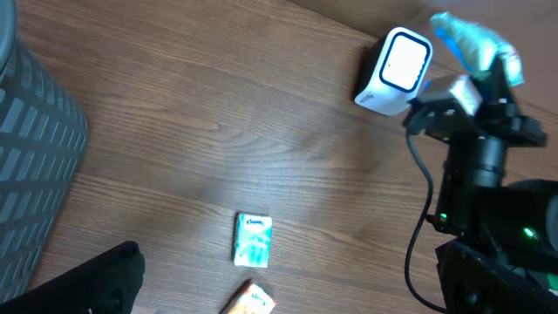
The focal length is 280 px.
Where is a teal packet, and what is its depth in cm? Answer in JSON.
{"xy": [253, 235], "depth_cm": 41.8}
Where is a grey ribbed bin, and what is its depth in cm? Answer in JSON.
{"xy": [44, 122], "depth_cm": 24.7}
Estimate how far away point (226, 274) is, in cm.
43.0
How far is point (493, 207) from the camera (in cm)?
27.2
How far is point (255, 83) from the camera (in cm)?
47.2
